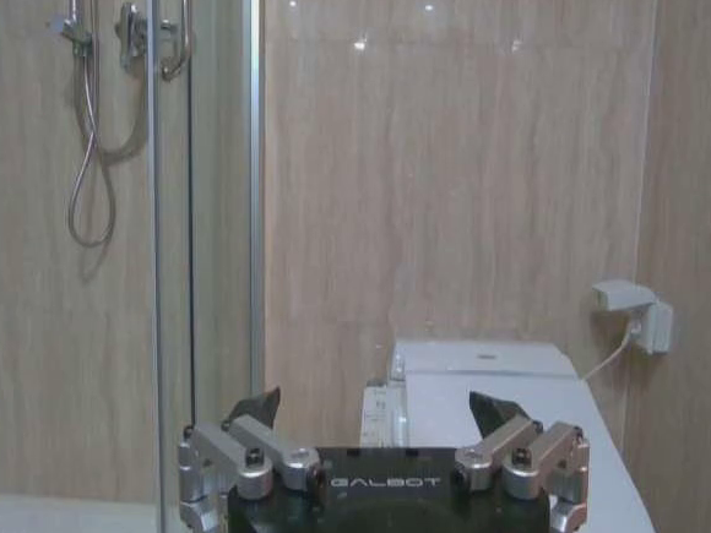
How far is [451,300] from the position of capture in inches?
39.66

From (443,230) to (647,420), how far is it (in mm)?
623

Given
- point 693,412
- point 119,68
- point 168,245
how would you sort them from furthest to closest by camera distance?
point 119,68 → point 693,412 → point 168,245

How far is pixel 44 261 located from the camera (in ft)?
3.50

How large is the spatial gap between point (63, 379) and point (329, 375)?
720mm

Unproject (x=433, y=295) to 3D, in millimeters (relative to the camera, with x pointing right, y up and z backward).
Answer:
(196, -57, -1010)

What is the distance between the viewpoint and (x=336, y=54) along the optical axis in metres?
1.03

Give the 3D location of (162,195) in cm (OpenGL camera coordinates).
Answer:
(-30.4, 8.4, -62.7)

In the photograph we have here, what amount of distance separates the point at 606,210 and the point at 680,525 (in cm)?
56.1

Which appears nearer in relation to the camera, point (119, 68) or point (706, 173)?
point (706, 173)

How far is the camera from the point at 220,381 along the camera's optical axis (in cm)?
89.1

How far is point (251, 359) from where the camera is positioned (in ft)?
3.28

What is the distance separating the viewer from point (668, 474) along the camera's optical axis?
2.942 feet

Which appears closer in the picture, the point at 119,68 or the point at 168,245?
the point at 168,245

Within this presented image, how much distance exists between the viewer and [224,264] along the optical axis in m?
0.87

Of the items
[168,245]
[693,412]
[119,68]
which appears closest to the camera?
[168,245]

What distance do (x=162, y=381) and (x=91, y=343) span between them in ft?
1.94

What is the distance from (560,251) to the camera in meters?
1.00

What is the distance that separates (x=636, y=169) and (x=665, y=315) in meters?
0.28

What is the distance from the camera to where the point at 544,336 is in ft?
3.27

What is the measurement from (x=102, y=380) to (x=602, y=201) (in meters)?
1.35

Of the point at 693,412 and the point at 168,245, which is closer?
the point at 168,245

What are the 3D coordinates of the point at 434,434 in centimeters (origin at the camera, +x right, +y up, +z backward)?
(12.8, -20.6, -64.2)
